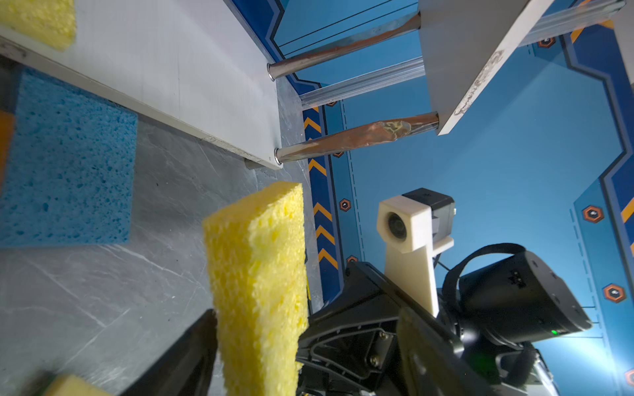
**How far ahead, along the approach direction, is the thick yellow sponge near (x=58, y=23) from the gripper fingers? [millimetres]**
Still 91 millimetres.

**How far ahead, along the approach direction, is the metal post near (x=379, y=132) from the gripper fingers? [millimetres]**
Still 296 millimetres.

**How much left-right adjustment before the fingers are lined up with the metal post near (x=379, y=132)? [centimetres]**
My estimate is 11.8 centimetres right.

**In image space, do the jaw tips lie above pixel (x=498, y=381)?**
Yes.

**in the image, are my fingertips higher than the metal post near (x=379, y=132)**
No.

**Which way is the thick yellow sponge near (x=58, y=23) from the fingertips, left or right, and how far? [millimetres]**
Looks like 138 millimetres left.

